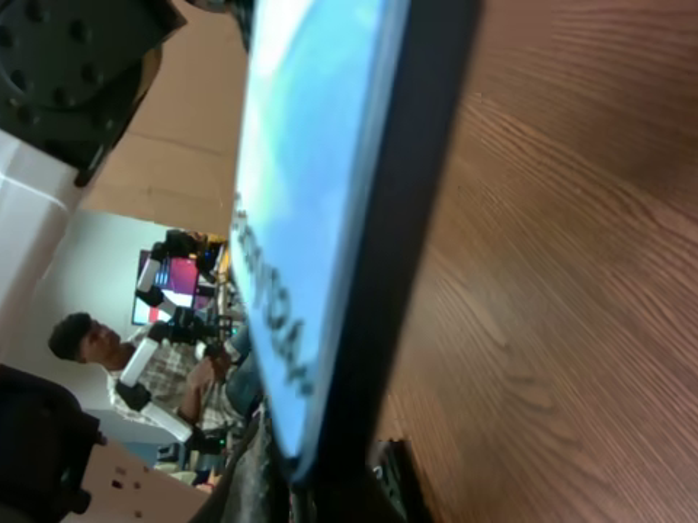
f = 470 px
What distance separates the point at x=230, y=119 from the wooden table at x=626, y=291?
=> Approximately 745 mm
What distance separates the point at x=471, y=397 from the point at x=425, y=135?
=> Approximately 447 mm
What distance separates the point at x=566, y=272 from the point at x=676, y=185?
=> Approximately 95 mm
